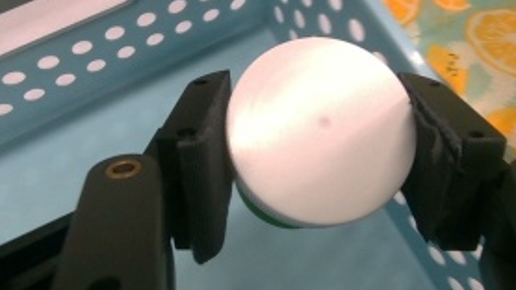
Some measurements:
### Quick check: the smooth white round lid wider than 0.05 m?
no

